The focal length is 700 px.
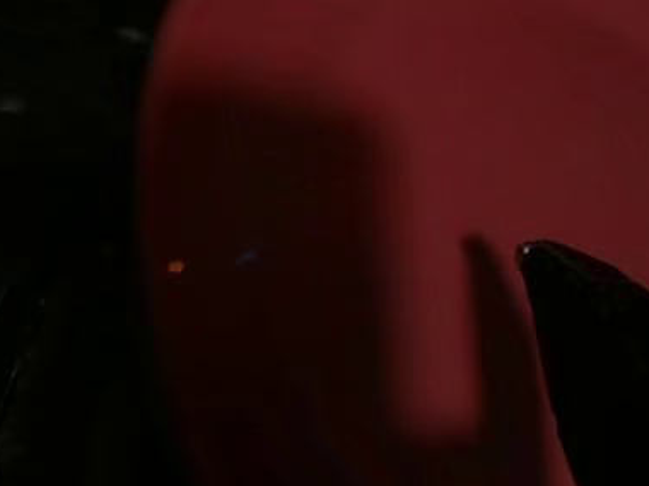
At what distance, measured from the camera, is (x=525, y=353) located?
123 mm

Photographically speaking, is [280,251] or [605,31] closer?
[280,251]

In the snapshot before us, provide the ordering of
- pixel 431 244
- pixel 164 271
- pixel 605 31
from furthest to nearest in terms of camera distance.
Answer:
pixel 605 31 → pixel 431 244 → pixel 164 271

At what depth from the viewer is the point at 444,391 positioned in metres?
0.118

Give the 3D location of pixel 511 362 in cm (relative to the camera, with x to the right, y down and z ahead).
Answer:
(3.1, 2.0, 12.1)

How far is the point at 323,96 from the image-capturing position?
0.395ft

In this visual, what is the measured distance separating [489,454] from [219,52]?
0.080 m

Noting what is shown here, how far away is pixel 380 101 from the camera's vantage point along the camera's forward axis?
5.11 inches

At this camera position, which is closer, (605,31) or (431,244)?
(431,244)

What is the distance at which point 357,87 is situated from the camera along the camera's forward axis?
0.127m

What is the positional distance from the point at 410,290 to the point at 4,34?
8.4 cm

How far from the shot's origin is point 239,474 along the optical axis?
0.093 m

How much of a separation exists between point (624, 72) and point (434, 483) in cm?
11.3

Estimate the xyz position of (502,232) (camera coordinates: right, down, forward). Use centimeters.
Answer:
(3.3, -0.2, 13.5)

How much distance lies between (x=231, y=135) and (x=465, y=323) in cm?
5.0

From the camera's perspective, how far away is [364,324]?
0.362 ft

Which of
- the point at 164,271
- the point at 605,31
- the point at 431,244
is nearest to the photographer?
the point at 164,271

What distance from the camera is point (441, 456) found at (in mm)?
120

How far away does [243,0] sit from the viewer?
0.357 feet

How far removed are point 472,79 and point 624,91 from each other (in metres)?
0.049

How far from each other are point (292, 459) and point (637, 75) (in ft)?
0.430

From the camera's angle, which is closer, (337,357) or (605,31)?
(337,357)

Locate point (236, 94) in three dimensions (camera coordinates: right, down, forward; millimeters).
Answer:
(-14, -23, 105)
